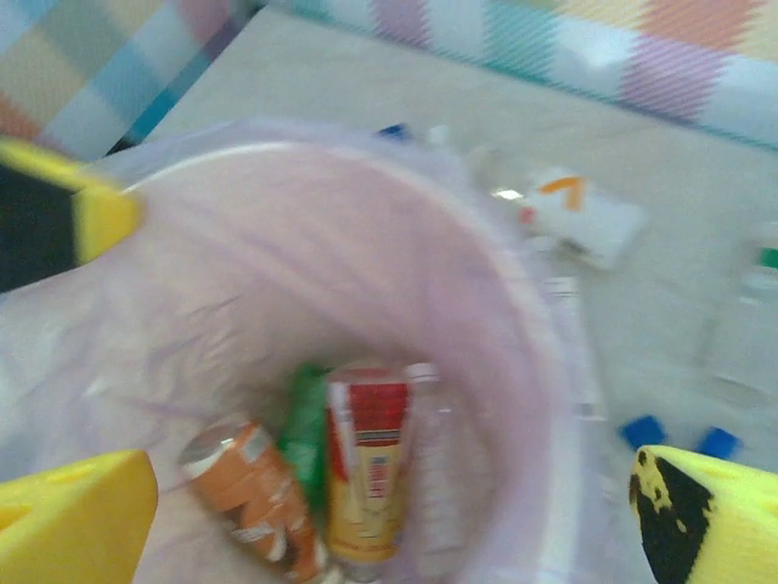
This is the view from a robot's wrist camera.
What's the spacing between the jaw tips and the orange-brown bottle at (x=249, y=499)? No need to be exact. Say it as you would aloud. Eleven inches
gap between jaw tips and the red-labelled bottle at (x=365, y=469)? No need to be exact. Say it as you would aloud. Eleven inches
